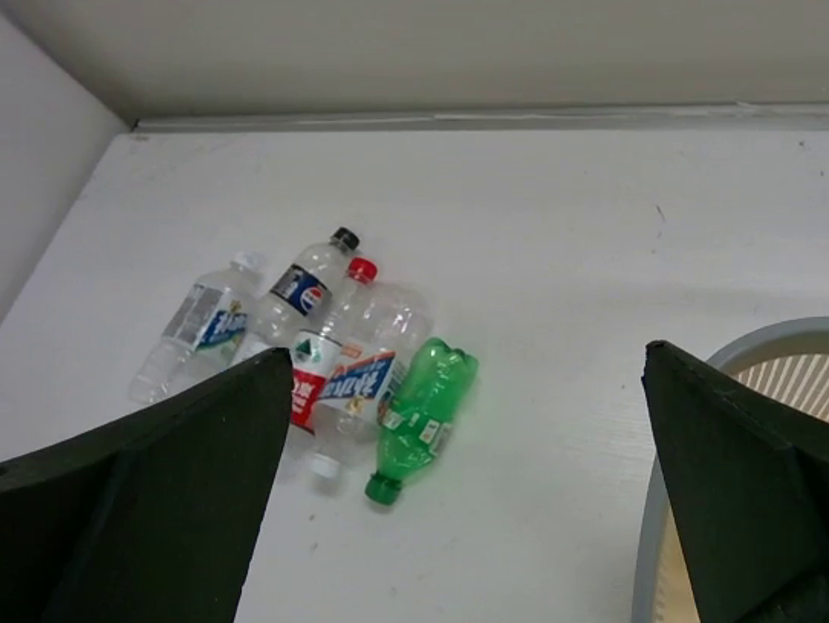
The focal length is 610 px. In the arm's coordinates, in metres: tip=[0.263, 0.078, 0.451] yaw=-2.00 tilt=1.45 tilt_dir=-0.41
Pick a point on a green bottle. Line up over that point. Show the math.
Green bottle: pixel (416, 420)
Going straight down, the gripper lands at: (592, 571)
Gap right in the picture ~ -0.142 m
Gap up in the picture ~ 0.125 m
Picture right, in the arm's axes = (cos(yaw), sin(yaw)) = (cos(-2.00), sin(-2.00)) = (-0.416, -0.909)
Picture up, in the arm's axes = (-sin(yaw), cos(yaw)) = (0.909, -0.416)
Move = gap right * picture right + gap up * picture up = -0.142 * (-0.416, -0.909) + 0.125 * (0.909, -0.416) = (0.173, 0.077) m
New position = tip + move = (0.263, 0.078) + (0.173, 0.077) = (0.436, 0.155) m
Length of the move = sqrt(0.173**2 + 0.077**2) = 0.189 m
Lined up before the move (within 0.02 m)? 0.189 >= 0.02, so no
